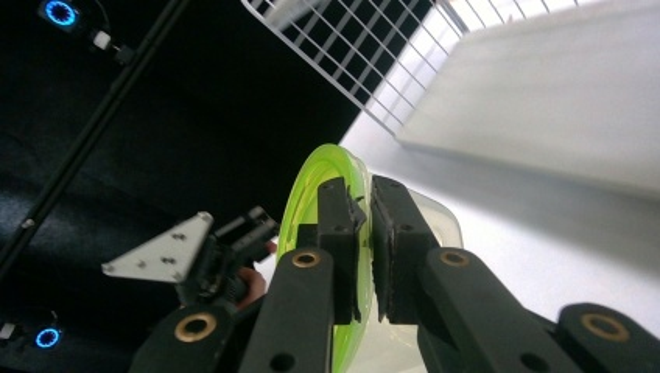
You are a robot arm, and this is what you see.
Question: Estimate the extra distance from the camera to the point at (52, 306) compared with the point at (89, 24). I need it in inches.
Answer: ~7.1 inches

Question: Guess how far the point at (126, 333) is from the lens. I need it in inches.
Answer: ~47.4 inches

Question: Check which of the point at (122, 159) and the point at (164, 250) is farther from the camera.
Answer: the point at (122, 159)

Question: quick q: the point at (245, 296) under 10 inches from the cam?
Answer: no

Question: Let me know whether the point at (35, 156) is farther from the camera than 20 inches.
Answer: yes

